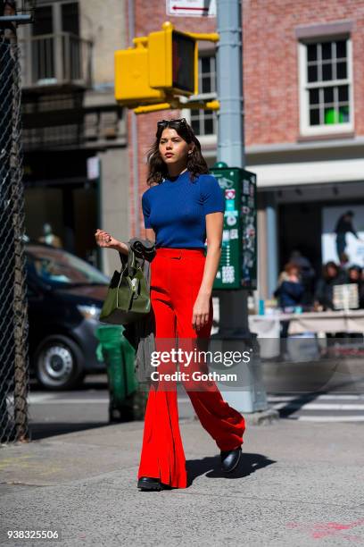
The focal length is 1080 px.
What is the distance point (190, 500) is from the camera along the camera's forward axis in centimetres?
555

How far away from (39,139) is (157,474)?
20059mm

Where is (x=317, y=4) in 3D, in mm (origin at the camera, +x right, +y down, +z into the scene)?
(2778, -5529, 22219)

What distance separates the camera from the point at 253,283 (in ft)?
31.4

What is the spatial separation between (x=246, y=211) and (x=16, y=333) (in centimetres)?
270

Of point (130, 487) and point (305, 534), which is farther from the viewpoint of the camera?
point (130, 487)

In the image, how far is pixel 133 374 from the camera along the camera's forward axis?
10.3 m

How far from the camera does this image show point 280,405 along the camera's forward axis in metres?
11.3

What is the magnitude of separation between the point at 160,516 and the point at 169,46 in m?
5.07

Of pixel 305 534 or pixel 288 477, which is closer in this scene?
pixel 305 534

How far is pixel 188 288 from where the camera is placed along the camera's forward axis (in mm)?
5789

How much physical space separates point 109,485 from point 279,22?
18.0m

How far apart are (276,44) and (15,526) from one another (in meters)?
18.8

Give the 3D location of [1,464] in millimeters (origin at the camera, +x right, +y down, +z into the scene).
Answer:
(-1135, 1197, 6793)

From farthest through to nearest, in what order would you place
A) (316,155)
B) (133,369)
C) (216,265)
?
(316,155) → (133,369) → (216,265)

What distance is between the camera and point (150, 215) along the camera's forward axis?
5969mm

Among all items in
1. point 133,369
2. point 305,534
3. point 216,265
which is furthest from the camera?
point 133,369

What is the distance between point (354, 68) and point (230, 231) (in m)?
13.5

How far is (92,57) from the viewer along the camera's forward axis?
24188 mm

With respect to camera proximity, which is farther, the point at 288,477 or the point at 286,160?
the point at 286,160

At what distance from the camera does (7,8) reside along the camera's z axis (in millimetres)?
7879

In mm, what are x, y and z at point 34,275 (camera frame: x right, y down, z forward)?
(-2128, 32, 15578)

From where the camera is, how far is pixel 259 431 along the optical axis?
334 inches
